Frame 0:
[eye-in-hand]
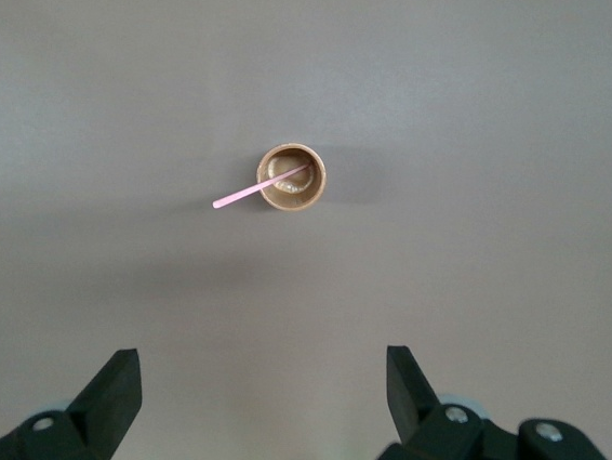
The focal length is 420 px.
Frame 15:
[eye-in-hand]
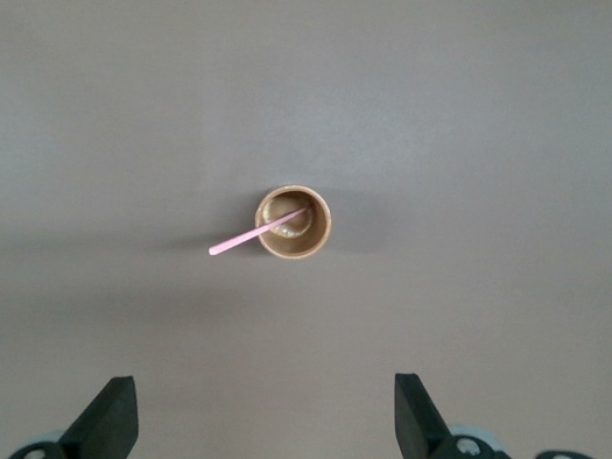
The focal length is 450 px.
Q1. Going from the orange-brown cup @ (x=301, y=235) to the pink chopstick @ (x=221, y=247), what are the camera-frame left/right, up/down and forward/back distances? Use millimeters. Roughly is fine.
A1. left 91 mm / down 11 mm / back 67 mm

